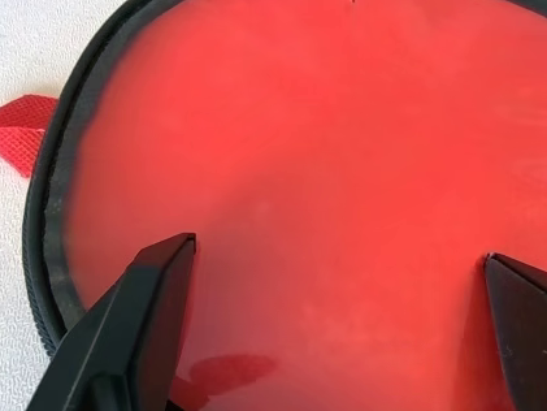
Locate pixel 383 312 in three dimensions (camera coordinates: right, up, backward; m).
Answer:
(0.028, -0.027, -0.125)

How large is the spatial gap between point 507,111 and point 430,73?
0.083 feet

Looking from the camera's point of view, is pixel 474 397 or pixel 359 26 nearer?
pixel 474 397

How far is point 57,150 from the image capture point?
0.138m

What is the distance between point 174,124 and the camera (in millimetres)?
144

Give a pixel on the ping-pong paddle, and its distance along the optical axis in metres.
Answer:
(337, 169), 0.141 metres

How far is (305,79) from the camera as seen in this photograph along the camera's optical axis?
0.501ft

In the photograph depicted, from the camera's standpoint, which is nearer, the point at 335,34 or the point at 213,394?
the point at 213,394

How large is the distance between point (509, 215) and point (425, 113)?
0.038 meters

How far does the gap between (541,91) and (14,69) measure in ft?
0.541

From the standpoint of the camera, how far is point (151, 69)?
151 mm

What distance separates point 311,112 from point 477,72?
0.179 feet

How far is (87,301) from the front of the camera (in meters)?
0.123

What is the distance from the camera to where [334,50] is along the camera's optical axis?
0.517 ft

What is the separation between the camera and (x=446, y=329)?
4.86 inches

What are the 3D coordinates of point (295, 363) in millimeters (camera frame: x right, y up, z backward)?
(5, -38, -119)

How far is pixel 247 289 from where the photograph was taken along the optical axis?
12.6 centimetres
